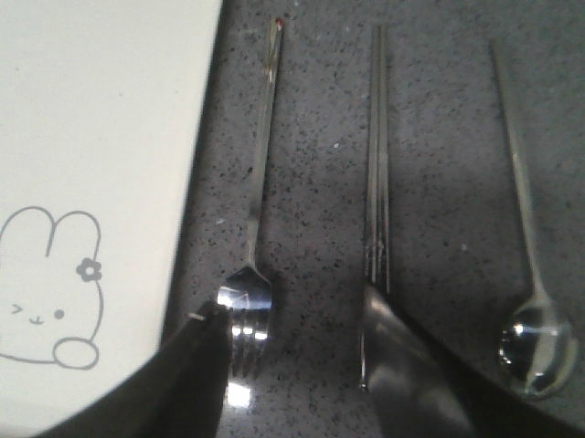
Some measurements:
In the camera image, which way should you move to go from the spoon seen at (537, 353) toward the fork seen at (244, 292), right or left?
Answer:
Left
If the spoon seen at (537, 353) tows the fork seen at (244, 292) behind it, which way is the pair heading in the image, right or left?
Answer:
Right
